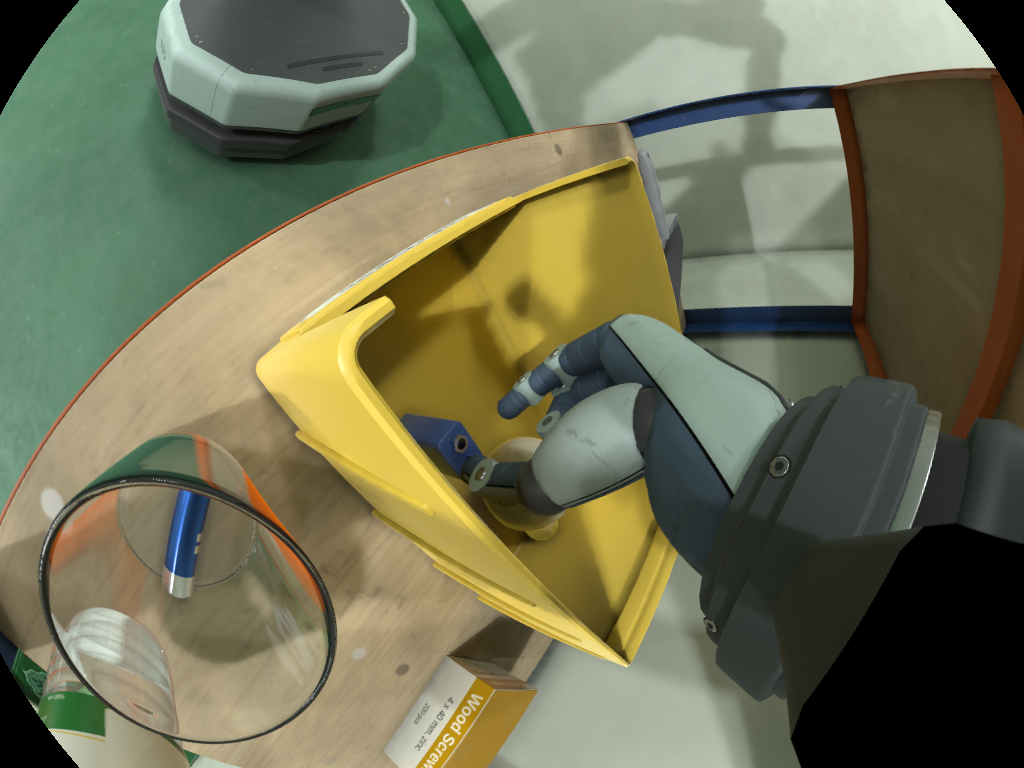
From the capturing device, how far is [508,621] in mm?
262

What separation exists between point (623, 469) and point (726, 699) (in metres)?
0.363

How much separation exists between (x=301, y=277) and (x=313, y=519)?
0.388 ft

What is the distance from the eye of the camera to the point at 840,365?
42.1 centimetres

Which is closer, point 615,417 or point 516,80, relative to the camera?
point 615,417

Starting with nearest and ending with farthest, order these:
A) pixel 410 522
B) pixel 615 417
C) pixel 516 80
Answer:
pixel 615 417 → pixel 410 522 → pixel 516 80

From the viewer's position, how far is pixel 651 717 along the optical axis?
21.5 cm

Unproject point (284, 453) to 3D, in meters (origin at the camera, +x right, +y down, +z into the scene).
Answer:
(-0.106, 0.032, 0.136)

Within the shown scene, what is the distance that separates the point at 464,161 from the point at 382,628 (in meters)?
0.318

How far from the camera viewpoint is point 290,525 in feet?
0.445

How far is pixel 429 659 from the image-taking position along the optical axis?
7.67 inches

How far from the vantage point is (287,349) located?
71 mm

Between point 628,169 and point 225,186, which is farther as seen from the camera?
point 225,186

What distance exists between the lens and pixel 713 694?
8.10 inches

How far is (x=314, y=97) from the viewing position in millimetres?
336

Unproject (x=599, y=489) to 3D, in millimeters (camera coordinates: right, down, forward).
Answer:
(22, 27, 84)

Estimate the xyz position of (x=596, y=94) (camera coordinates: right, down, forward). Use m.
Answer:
(0.256, -0.877, 0.779)

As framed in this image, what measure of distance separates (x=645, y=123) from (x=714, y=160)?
1.574 ft

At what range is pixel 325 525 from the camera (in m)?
0.150

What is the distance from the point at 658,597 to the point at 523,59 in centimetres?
133.2

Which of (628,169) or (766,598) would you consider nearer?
(766,598)

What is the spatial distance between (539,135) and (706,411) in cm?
33.0

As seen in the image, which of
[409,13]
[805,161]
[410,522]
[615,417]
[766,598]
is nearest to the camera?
[766,598]
